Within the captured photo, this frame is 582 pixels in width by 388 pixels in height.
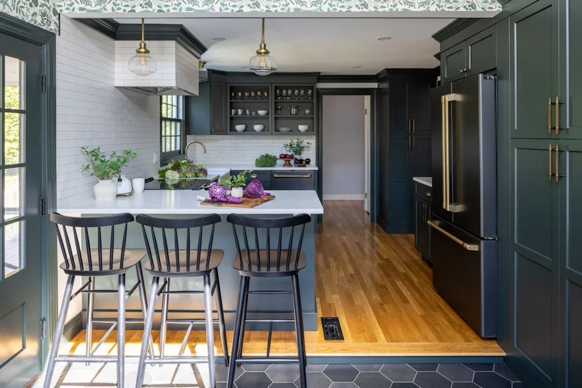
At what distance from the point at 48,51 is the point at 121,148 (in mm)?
1374

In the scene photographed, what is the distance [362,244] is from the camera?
614 cm

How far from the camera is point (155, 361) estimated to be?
2457mm

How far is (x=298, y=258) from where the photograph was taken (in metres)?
2.57

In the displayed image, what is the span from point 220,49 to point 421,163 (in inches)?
130

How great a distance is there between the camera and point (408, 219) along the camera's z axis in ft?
22.6

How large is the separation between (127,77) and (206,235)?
166 cm

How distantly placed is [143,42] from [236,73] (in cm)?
381

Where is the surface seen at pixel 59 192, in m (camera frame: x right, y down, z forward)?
(-1.46, -0.01, 3.01)

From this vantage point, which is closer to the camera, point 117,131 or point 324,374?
point 324,374

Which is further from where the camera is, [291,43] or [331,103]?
[331,103]

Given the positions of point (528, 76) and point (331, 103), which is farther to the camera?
point (331, 103)

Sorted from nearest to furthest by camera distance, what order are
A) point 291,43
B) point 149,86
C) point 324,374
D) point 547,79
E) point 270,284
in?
point 547,79, point 324,374, point 270,284, point 149,86, point 291,43

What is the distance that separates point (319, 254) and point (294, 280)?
3040 mm

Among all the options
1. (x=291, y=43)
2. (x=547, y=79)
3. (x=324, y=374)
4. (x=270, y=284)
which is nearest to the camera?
(x=547, y=79)

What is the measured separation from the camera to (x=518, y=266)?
8.97 feet

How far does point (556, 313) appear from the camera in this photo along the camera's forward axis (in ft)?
7.62

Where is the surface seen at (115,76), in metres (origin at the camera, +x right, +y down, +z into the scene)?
(-1.46, -0.98, 3.97)

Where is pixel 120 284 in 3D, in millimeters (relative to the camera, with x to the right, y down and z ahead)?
(-893, 475, 2498)

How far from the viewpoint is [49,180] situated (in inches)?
113

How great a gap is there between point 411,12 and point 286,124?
472cm

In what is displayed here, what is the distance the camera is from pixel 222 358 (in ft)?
9.66

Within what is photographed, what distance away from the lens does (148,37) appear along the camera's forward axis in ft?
13.2
